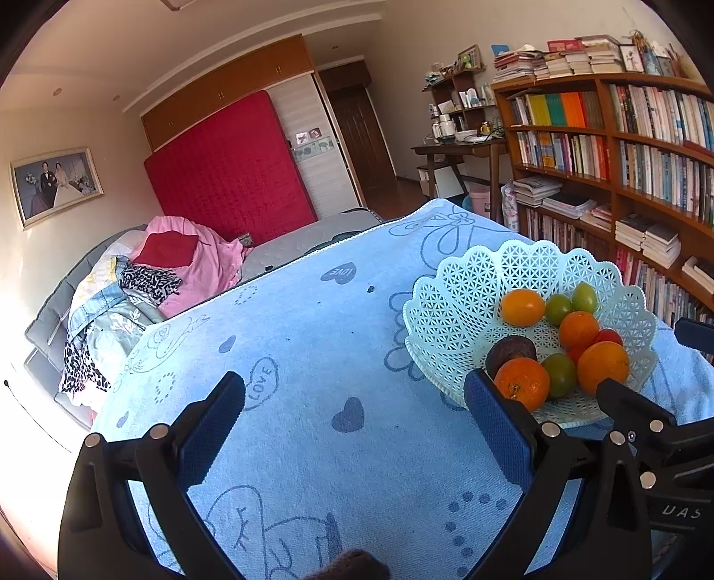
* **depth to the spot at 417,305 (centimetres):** 22.9
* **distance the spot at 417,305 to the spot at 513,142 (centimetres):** 176.3
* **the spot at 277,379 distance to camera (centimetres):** 29.2
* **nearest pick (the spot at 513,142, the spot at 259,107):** spot at 513,142
